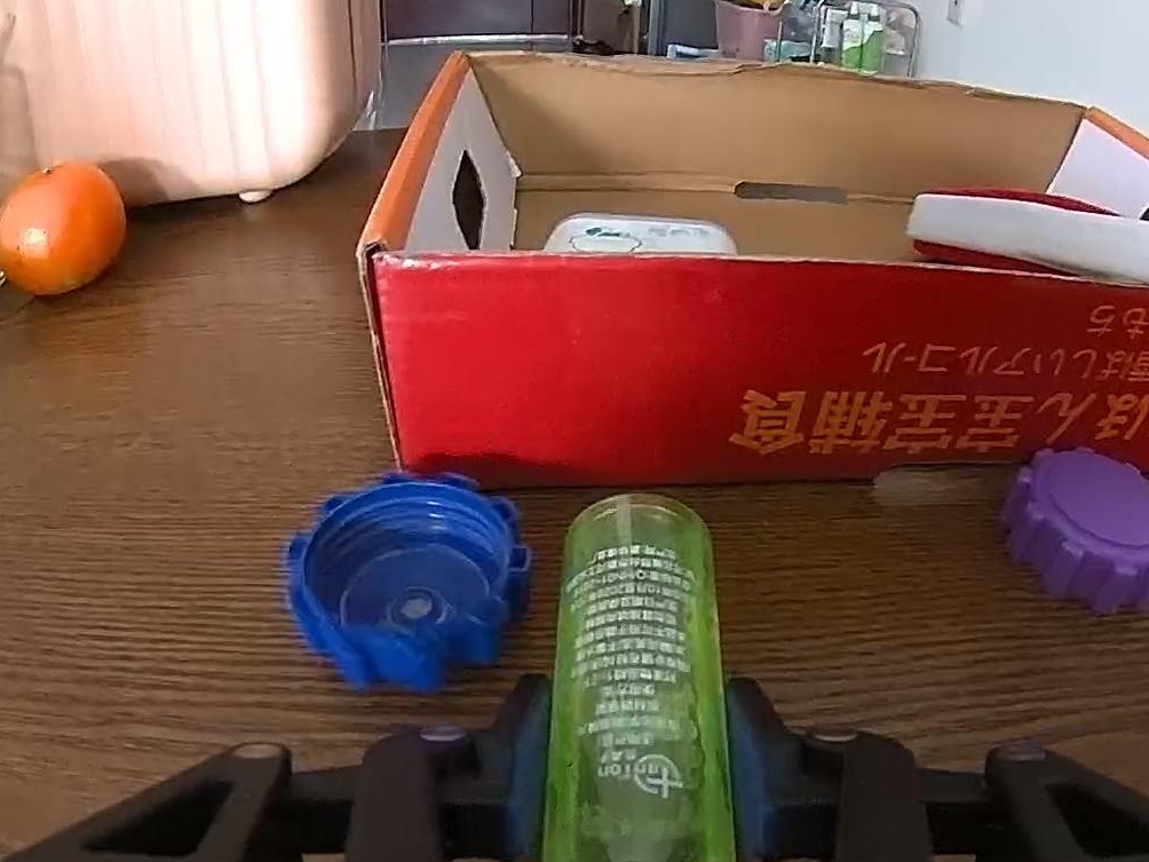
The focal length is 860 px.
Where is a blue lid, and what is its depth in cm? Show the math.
Position in the image: (407, 578)
Edges: (286, 580), (525, 586)
Span in pixels = sqrt((525 - 286)**2 + (586 - 580)**2) = 239 px
True span ~ 5.1 cm
Depth = focal length * true span / span in pixels = 860 * 5.1 / 239 = 18.4 cm
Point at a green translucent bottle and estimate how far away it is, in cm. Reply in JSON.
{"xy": [636, 708], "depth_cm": 12.9}
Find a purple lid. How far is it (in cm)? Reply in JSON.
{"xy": [1092, 531], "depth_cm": 20.0}
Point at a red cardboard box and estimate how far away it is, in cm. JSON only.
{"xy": [600, 401], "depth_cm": 20.5}
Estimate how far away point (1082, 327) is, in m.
0.202
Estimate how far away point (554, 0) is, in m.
3.946
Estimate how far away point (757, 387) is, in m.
0.207
